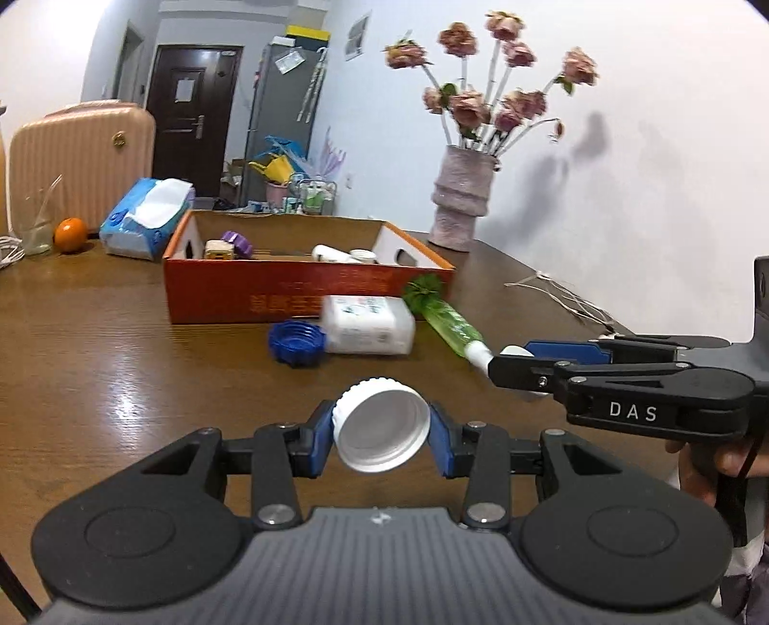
(1) Set the gripper width for the blue cap at x=296, y=343: how wide is it? I need it in centimeters. Round it.
Solution: I'd say 5 cm.
(2) Depth check: which is nearer the camera, the ribbed white plastic cap at x=382, y=423 or the tissue pack at x=147, y=219?
Solution: The ribbed white plastic cap is nearer.
(3) From where the camera stands, is the blue cap at x=296, y=343 or the open red cardboard box at x=289, y=298 closer?
Solution: Closer: the blue cap
(4) Estimate the camera's range to the white bottle at x=368, y=325. I need it in centimeters. Round it.
Solution: Somewhere near 33 cm.
(5) Which of the green tube at x=450, y=327 and the brown wooden table at x=120, y=366 is the camera farther from?
Solution: The green tube is further away.
